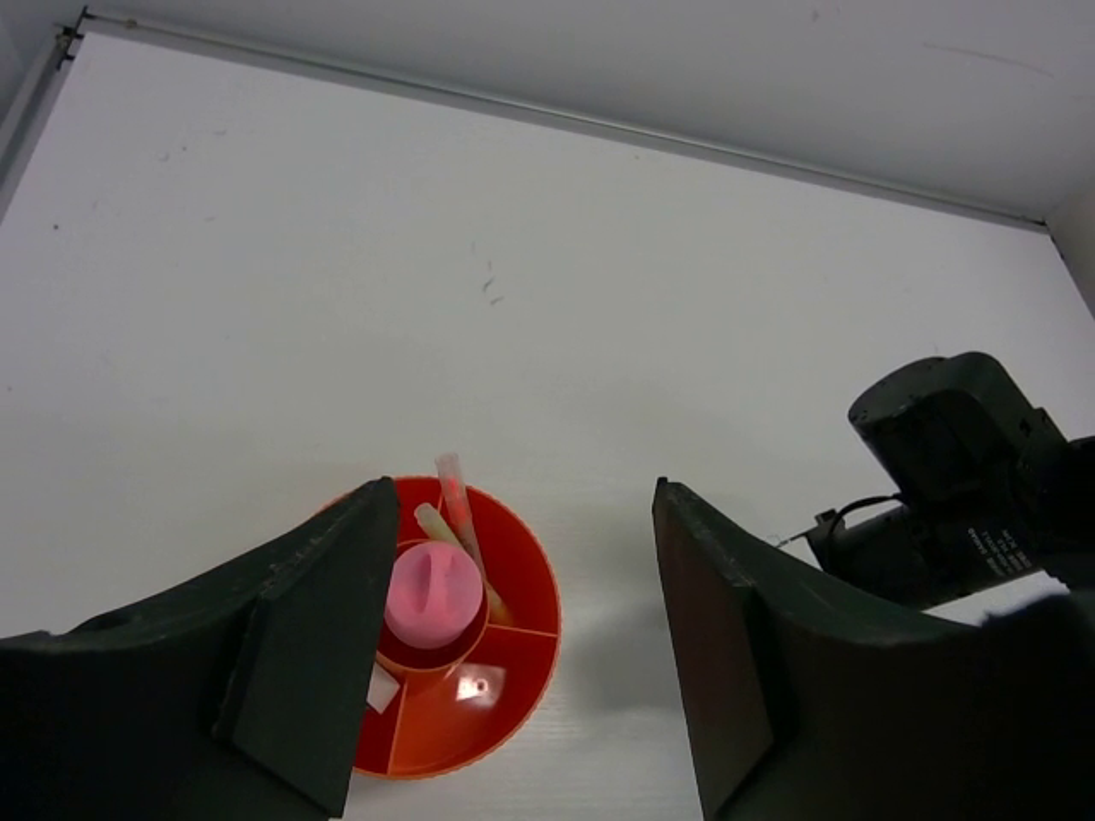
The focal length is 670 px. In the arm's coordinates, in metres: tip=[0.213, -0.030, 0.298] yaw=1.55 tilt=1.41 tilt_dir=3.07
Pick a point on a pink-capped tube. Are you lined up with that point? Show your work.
Pink-capped tube: pixel (430, 594)
Going straight down, the gripper lands at: (433, 640)
Error right in the image ≈ -0.004 m
Error up in the image ≈ 0.016 m
Image right, in the arm's axes = (cos(yaw), sin(yaw)) = (cos(1.55), sin(1.55)) = (0.021, 1.000)
Image up, in the arm's axes = (-sin(yaw), cos(yaw)) = (-1.000, 0.021)
Move = error right × image right + error up × image up = -0.004 × (0.021, 1.000) + 0.016 × (-1.000, 0.021) = (-0.016, -0.004) m
Target = tip + move = (0.213, -0.030) + (-0.016, -0.004) = (0.197, -0.034) m
Length of the move = √((-0.016)² + (-0.004)²) = 0.016 m
Lined up (within 0.02 m)? 0.016 < 0.02, so yes
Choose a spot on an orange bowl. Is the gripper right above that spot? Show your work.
Orange bowl: pixel (543, 590)
Going straight down, the gripper lands at: (433, 640)
Error right in the image ≈ 0.063 m
Error up in the image ≈ 0.040 m
Image right, in the arm's axes = (cos(yaw), sin(yaw)) = (cos(1.55), sin(1.55)) = (0.021, 1.000)
Image up, in the arm's axes = (-sin(yaw), cos(yaw)) = (-1.000, 0.021)
Move = error right × image right + error up × image up = 0.063 × (0.021, 1.000) + 0.040 × (-1.000, 0.021) = (-0.039, 0.064) m
Target = tip + move = (0.213, -0.030) + (-0.039, 0.064) = (0.174, 0.034) m
Length of the move = √((-0.039)² + 0.064²) = 0.075 m
Lined up (within 0.02 m)? 0.075 ≥ 0.02, so no
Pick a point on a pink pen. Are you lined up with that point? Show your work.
Pink pen: pixel (457, 500)
Going straight down, the gripper lands at: (433, 640)
Error right in the image ≈ 0.012 m
Error up in the image ≈ 0.082 m
Image right, in the arm's axes = (cos(yaw), sin(yaw)) = (cos(1.55), sin(1.55)) = (0.021, 1.000)
Image up, in the arm's axes = (-sin(yaw), cos(yaw)) = (-1.000, 0.021)
Move = error right × image right + error up × image up = 0.012 × (0.021, 1.000) + 0.082 × (-1.000, 0.021) = (-0.082, 0.014) m
Target = tip + move = (0.213, -0.030) + (-0.082, 0.014) = (0.131, -0.016) m
Length of the move = √((-0.082)² + 0.014²) = 0.083 m
Lined up (within 0.02 m)? 0.083 ≥ 0.02, so no
